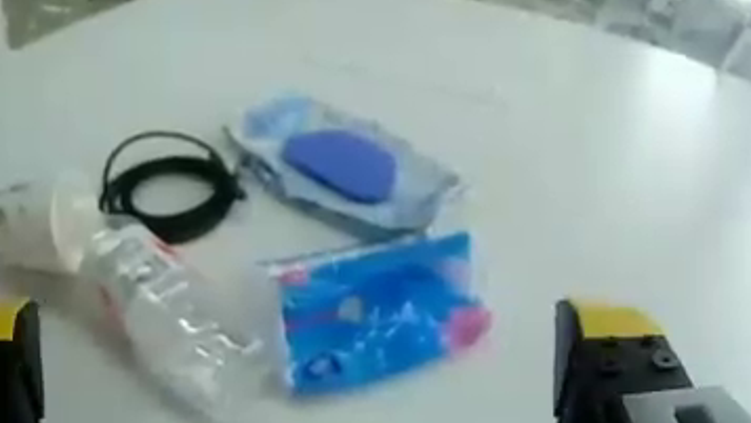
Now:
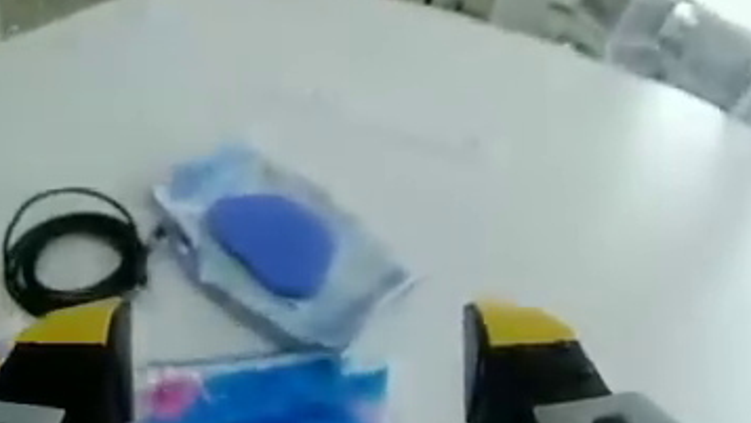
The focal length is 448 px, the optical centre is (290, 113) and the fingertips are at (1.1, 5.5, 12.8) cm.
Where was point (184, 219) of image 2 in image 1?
[262, 153]
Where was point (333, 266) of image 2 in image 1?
[398, 177]
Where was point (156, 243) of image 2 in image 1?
[243, 171]
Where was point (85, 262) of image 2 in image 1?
[178, 193]
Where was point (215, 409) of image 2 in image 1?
[331, 285]
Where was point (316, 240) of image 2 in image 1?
[380, 160]
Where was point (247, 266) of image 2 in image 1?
[325, 183]
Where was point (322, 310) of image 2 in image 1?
[398, 208]
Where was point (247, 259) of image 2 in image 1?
[324, 178]
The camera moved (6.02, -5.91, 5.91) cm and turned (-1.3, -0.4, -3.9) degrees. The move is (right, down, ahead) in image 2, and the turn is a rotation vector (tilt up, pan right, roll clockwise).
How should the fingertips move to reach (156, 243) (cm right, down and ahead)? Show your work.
Match in image 1: (243, 171)
Lens distortion: too large to triangulate
Estimated depth ~ 32.7 cm
Right of the camera ~ -10.4 cm
Down from the camera ~ 10.1 cm
Offset = (right, down, depth) - fingertips = (-10.4, 10.1, 32.7) - (1.1, 5.5, 12.8) = (-11.5, 4.6, 19.9) cm
If I closed now, would that point be between the fingertips? no
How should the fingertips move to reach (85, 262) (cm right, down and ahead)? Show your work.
Match in image 1: (178, 193)
Lens distortion: too large to triangulate
Estimated depth ~ 29.8 cm
Right of the camera ~ -15.5 cm
Down from the camera ~ 11.2 cm
Offset = (right, down, depth) - fingertips = (-15.5, 11.2, 29.8) - (1.1, 5.5, 12.8) = (-16.6, 5.7, 17.0) cm
If I closed now, would that point be between the fingertips? no
